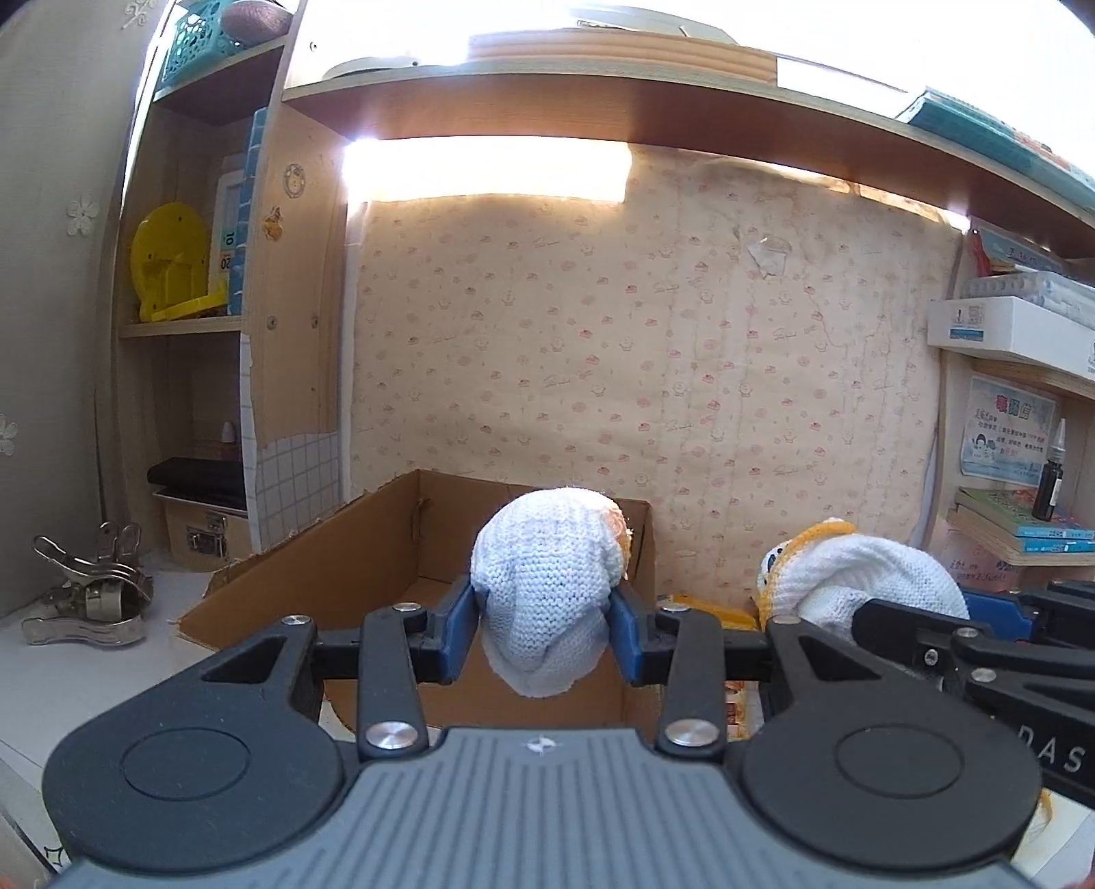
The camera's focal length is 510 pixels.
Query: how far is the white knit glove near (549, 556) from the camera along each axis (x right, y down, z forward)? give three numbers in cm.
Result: [0.2, 2.4, 12.7]
